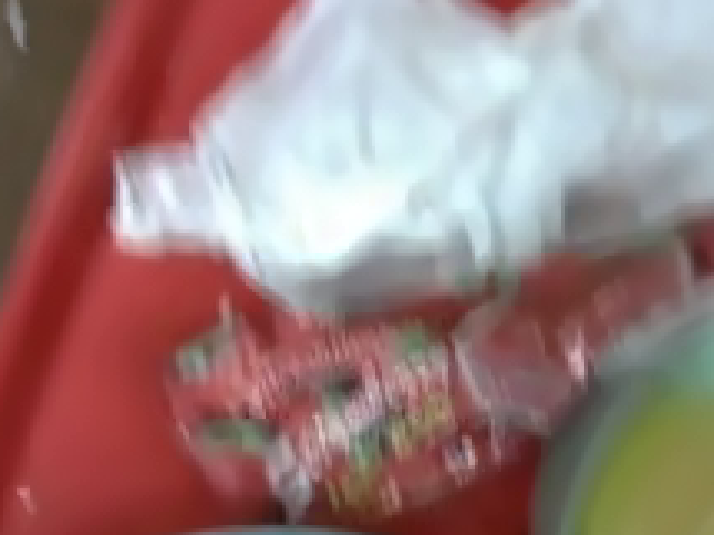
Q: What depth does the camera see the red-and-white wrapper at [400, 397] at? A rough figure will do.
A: Approximately 0.25 m
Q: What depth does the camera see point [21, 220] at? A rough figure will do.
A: Approximately 0.25 m
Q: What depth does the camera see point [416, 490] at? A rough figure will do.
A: Approximately 0.27 m
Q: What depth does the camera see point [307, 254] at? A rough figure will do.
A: Approximately 0.23 m
